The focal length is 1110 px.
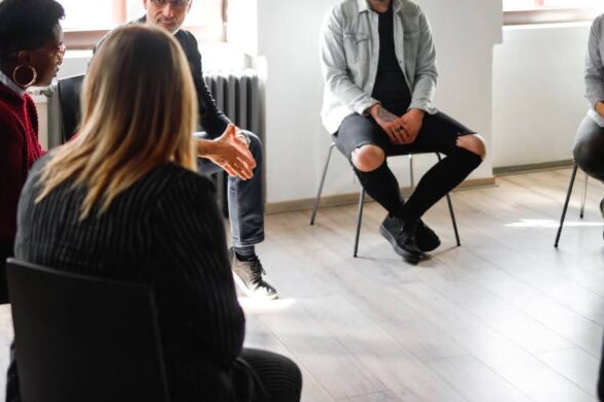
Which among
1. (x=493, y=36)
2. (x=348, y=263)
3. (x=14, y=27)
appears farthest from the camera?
(x=493, y=36)

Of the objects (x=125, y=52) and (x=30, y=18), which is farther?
(x=30, y=18)

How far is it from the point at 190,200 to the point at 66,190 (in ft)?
0.78

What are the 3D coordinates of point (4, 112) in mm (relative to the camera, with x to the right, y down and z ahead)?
(-747, -221, 2778)

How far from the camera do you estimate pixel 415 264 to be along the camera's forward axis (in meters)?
4.67

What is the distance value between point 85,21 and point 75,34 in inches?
4.0

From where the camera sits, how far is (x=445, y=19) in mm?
5732

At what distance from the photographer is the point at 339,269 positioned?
15.2 ft

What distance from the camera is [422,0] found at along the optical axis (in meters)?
5.67

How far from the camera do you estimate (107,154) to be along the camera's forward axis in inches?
76.6

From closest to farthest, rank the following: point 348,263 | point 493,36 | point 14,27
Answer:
point 14,27 → point 348,263 → point 493,36

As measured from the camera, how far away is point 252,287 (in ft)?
14.2

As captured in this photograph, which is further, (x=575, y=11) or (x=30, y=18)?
(x=575, y=11)

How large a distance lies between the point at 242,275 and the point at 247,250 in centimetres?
10

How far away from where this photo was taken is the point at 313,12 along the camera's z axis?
546 cm

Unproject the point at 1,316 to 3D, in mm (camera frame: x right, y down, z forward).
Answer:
(-1108, 428, 4094)

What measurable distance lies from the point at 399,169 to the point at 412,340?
2.07 m

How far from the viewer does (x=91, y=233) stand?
1920 millimetres

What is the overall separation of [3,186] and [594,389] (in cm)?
186

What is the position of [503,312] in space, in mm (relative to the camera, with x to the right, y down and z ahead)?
(739, 410, 4108)

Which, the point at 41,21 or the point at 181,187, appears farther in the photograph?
the point at 41,21

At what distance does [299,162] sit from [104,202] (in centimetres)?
367

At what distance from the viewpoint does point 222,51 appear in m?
5.60
